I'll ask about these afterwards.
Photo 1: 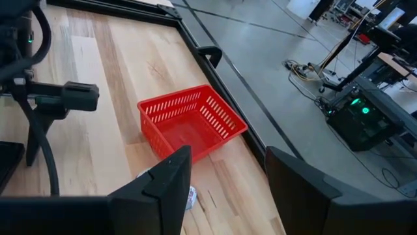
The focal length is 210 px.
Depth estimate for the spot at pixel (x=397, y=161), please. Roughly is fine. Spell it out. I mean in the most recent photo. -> Nine feet
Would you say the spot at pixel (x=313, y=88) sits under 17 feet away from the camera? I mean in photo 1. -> Yes
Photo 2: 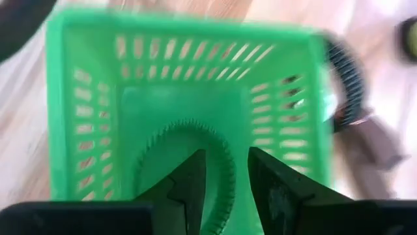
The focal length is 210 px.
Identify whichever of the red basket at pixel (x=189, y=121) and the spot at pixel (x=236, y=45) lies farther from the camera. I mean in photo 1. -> The spot at pixel (x=236, y=45)
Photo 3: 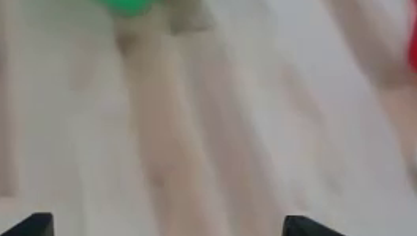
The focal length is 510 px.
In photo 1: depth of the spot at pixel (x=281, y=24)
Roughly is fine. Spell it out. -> Sixteen feet
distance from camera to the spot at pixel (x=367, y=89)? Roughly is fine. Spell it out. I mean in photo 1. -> Eight feet
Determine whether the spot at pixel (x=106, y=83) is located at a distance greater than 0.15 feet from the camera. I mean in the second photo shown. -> Yes
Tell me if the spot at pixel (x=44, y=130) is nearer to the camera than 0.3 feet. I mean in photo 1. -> No
